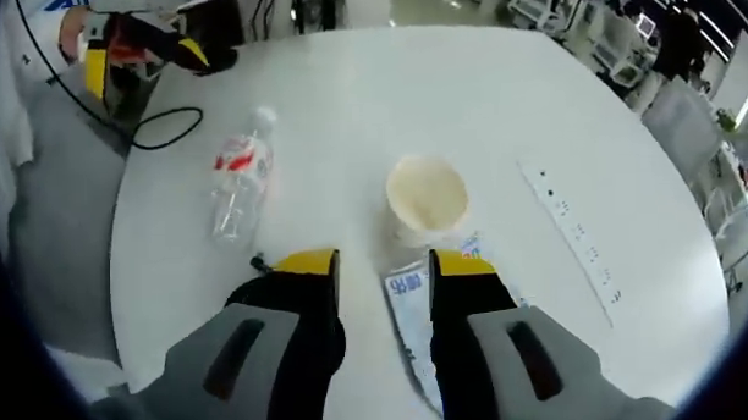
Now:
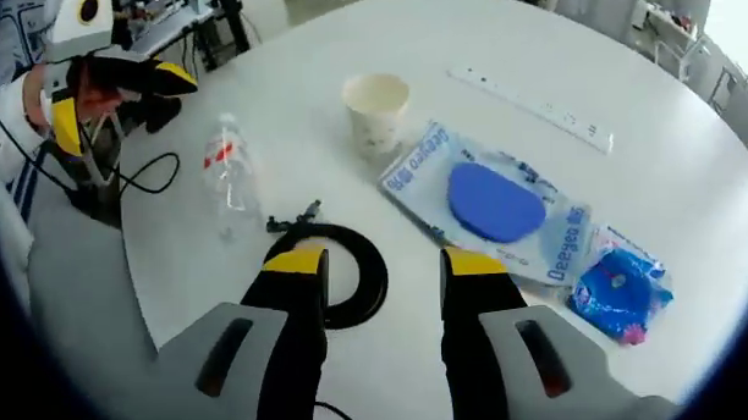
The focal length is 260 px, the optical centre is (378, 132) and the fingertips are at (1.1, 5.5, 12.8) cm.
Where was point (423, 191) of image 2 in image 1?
[421, 308]
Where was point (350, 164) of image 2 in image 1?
[367, 240]
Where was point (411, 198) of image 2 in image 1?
[405, 309]
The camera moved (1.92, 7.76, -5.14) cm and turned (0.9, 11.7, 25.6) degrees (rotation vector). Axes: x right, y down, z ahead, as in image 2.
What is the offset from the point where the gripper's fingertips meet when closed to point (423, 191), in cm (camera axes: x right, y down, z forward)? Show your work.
Match in image 1: (421, 308)
Lens distortion: too large to triangulate
Depth ≈ 25.3 cm
Right of the camera ≈ 4.5 cm
Down from the camera ≈ 5.9 cm
Offset = (right, down, depth) − fingertips = (4.5, 5.9, 25.3) − (1.1, 5.5, 12.8) = (3.4, 0.4, 12.5) cm
If I closed now, would that point be between the fingertips? no
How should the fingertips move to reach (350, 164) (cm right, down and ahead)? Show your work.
Match in image 1: (367, 240)
Lens distortion: small
Without the rotation = (367, 240) rotated by (-0.9, -11.7, -25.6) degrees = (364, 252)
Shift in y = 252 − 164 = 88 px
Pixels from centre = 252 − 132 = 120 px
Depth = (focal length × move down − pixels from centre × move ahead) ÷ shift = (260 × 7.76 − 120 × (-5.14)) ÷ 88 = (2017.6 − (-616.8)) ÷ 88 = 2634.4 ÷ 88 = 29.9 cm
Right of the camera = (x − centre x) × depth ÷ focal length = (350 − 378) × 29.9 ÷ 260 = -3.2 cm
Down from the camera = (y − centre y) × depth ÷ focal length = (164 − 132) × 29.9 ÷ 260 = 3.7 cm
Offset = (right, down, depth) − fingertips = (-3.2, 3.7, 29.9) − (1.1, 5.5, 12.8) = (-4.3, -1.8, 17.1) cm
If I closed now, would that point be between the fingertips? no
